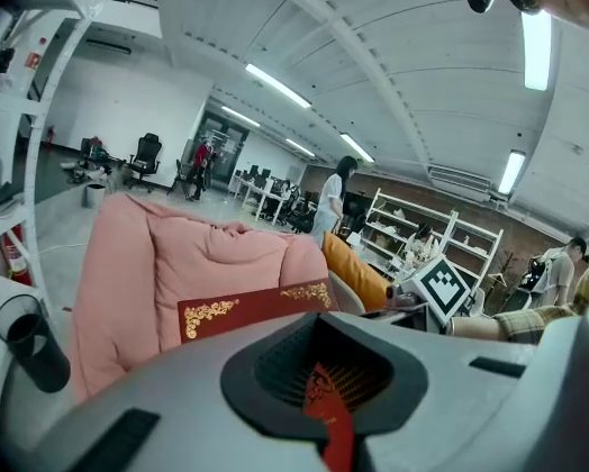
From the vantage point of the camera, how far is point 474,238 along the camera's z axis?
232.8 centimetres

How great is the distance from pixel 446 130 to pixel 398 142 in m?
1.000

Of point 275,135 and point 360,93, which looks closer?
point 360,93

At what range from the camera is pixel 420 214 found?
10.920 feet

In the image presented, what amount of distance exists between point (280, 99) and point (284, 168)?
1.789 meters

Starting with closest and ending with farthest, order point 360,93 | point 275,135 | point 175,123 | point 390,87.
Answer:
point 390,87
point 360,93
point 175,123
point 275,135

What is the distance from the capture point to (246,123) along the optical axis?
4193 mm

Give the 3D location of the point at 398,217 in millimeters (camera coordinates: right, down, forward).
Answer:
(2509, -451, 3616)

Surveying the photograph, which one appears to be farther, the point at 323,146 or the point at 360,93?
the point at 323,146

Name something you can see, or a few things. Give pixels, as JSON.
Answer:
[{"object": "red cover", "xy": [254, 310]}]

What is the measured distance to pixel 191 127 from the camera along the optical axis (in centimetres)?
314.9

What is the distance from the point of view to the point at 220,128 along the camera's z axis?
163.06 inches

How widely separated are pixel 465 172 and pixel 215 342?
4628 millimetres

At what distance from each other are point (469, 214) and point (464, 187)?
1.995 feet

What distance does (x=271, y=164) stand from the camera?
14.782ft

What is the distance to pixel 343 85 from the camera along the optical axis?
7.011ft

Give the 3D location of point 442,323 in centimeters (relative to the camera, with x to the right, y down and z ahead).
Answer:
(15.6, 9.7, 13.0)

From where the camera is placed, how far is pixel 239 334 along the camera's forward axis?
0.080m
